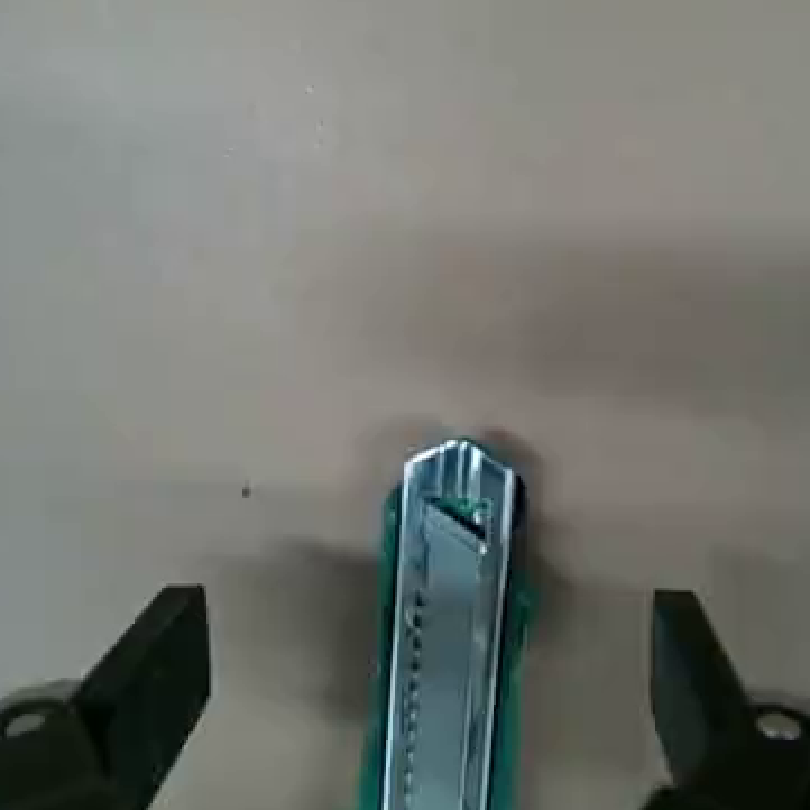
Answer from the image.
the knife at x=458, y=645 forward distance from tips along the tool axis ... 0.8 centimeters
